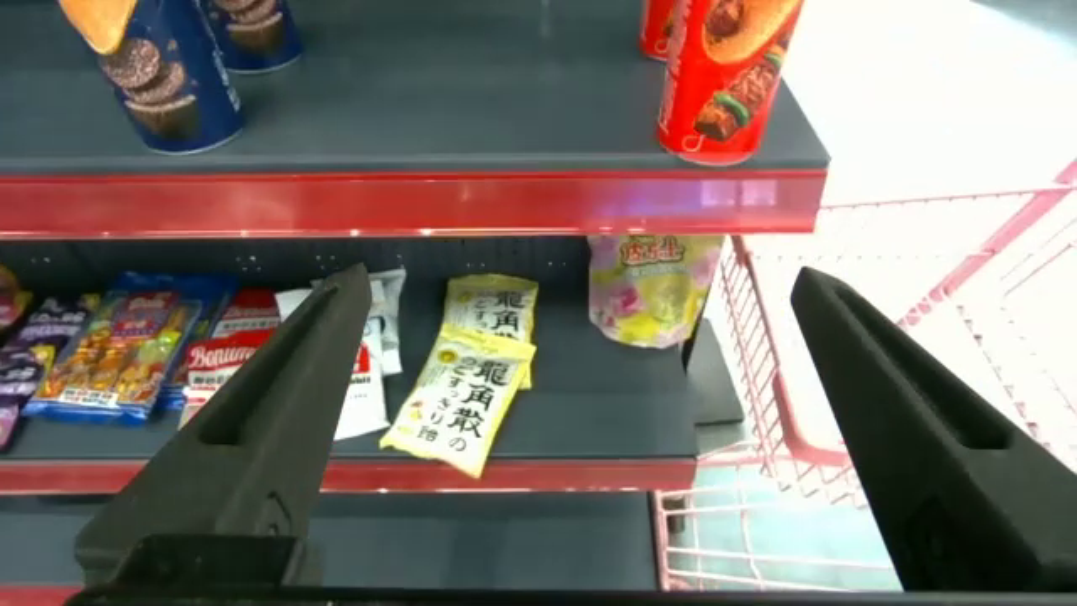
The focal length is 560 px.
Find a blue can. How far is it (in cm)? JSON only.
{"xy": [165, 74], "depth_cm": 32.3}
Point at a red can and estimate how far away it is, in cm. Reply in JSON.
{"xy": [731, 32], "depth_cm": 27.6}
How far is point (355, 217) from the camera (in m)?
0.355
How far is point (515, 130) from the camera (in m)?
0.360
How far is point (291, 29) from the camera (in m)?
0.435
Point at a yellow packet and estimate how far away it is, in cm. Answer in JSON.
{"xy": [455, 409], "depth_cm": 67.5}
